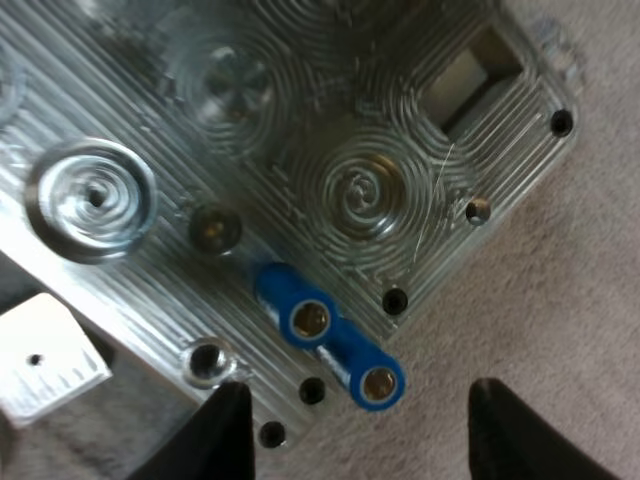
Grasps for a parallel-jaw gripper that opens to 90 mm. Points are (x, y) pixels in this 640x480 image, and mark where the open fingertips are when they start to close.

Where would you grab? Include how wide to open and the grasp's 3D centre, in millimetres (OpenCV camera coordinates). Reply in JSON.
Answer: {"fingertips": [[240, 332], [334, 257]], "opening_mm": 40, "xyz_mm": [-13, 15, 204]}

